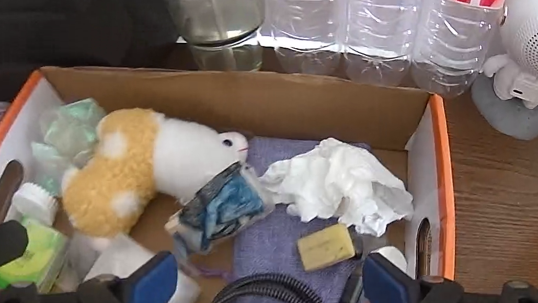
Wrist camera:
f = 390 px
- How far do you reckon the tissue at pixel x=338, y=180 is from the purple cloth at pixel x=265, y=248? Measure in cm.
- around 6.4 cm
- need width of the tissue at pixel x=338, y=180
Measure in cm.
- around 4.9 cm
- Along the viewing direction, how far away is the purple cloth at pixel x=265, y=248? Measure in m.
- around 0.248 m
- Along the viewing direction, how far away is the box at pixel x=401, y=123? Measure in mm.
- around 261 mm
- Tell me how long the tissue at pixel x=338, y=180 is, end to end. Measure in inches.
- around 3.8 in
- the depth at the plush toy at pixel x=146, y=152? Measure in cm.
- around 25.2 cm
